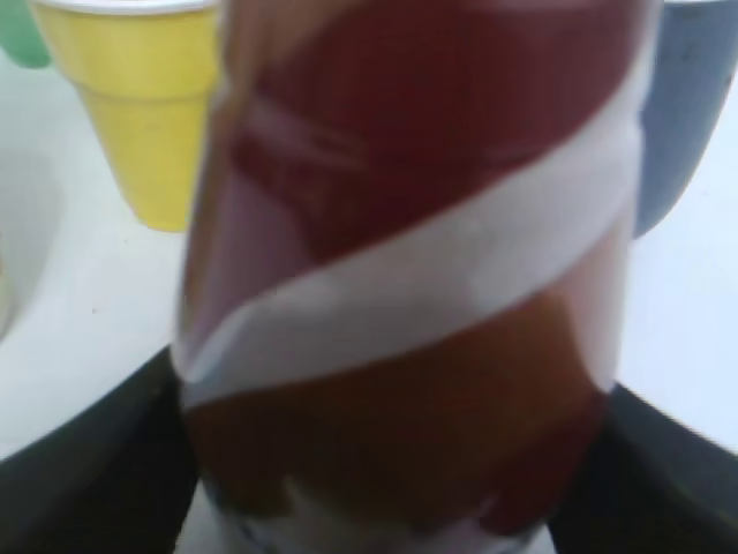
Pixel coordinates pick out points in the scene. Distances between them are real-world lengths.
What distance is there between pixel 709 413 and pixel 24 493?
0.489ft

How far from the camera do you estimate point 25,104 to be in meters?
0.23

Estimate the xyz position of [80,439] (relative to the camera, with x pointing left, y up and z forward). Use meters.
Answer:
(0.040, -0.025, 0.078)

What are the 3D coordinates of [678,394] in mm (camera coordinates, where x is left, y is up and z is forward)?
(-80, -36, 148)

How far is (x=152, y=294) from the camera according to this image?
0.529 ft

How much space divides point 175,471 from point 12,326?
3.30 inches

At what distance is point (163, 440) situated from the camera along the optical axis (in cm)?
9.1

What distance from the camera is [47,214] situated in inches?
7.20

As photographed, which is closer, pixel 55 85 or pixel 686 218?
pixel 686 218

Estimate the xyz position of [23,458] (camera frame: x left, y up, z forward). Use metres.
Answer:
(0.045, -0.026, 0.073)

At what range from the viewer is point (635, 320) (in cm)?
16.6

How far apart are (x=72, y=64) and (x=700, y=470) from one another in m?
0.15

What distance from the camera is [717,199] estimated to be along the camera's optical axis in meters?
0.21

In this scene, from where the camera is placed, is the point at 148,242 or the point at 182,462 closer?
the point at 182,462

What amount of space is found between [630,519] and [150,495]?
68 mm

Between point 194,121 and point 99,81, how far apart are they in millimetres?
24

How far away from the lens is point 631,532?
7.4 cm

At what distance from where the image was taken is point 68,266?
0.17 metres

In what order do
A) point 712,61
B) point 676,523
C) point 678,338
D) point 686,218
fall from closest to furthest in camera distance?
point 676,523, point 712,61, point 678,338, point 686,218

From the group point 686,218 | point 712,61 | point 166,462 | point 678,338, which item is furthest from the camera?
point 686,218

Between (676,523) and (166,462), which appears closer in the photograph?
(676,523)

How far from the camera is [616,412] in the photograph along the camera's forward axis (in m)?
0.08
